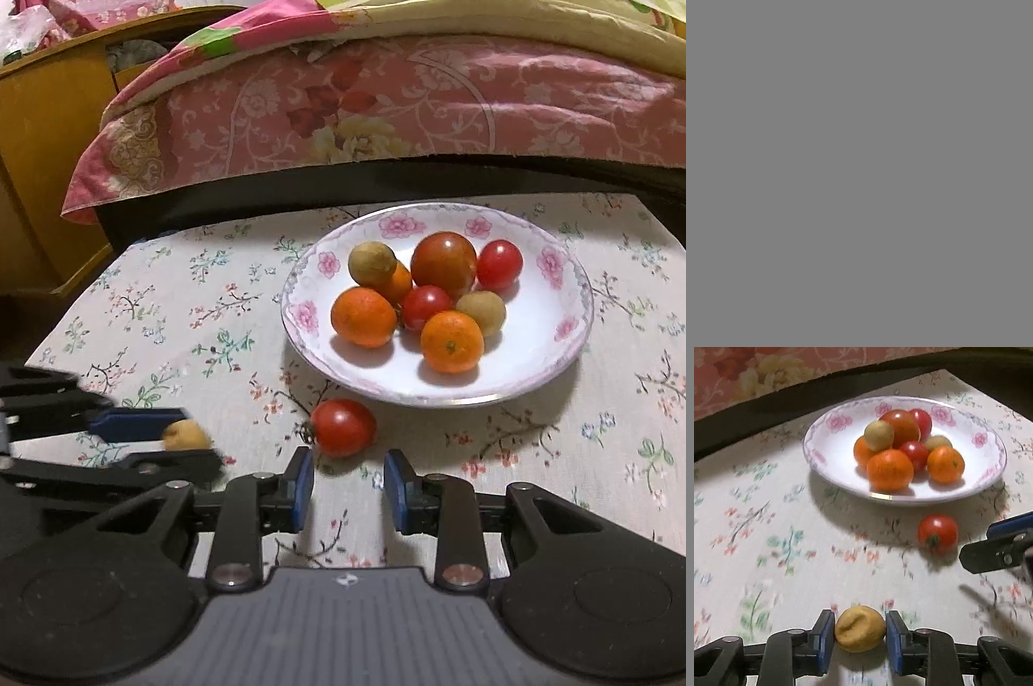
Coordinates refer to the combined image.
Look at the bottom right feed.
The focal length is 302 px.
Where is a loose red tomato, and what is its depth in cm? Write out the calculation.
Pixel: (937, 534)
Edges: (918, 528), (958, 538)
Apparent span = sqrt((958 - 918)**2 + (538 - 528)**2) = 41 px
Actual span ~ 2.9 cm
Distance from the camera = focal length * actual span / apparent span = 302 * 2.9 / 41 = 21.4 cm
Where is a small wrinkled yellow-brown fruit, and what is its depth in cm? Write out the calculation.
Pixel: (859, 633)
Edges: (860, 605), (860, 652)
Apparent span = 652 - 605 = 47 px
Actual span ~ 2.4 cm
Distance from the camera = focal length * actual span / apparent span = 302 * 2.4 / 47 = 15.4 cm
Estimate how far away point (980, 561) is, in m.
0.162
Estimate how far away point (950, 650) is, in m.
0.090
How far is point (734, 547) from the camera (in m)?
0.217
